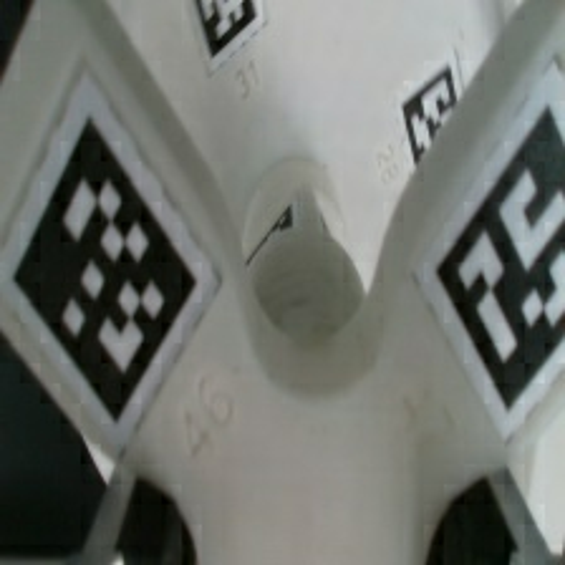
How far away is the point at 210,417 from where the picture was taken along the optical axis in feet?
0.219

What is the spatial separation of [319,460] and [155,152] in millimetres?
39

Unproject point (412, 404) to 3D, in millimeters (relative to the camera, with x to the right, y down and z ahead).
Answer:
(21, 12, 66)

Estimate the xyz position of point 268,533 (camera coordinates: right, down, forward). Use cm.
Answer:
(-0.3, 2.6, 7.3)

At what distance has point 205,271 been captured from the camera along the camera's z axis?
6.1cm

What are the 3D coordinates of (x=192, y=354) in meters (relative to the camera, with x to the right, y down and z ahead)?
(-0.015, 0.007, 0.064)

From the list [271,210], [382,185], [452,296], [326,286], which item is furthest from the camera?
[382,185]

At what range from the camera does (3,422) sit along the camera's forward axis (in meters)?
0.190

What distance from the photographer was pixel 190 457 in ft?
0.225

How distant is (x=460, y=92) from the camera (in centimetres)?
16.4

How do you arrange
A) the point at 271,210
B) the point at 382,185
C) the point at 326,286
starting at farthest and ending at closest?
the point at 382,185 > the point at 271,210 > the point at 326,286

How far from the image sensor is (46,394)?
188 millimetres

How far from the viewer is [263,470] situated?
7.0cm

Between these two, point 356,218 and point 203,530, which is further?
point 356,218

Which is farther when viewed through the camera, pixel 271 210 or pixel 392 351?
pixel 271 210

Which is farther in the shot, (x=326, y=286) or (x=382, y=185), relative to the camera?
(x=382, y=185)

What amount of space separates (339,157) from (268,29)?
0.041 metres

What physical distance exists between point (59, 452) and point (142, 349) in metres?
0.163

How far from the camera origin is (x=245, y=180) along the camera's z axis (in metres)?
0.169

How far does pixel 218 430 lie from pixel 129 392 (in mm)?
15

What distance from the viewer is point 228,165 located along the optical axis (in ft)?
0.550

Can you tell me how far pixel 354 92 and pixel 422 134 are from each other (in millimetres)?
31
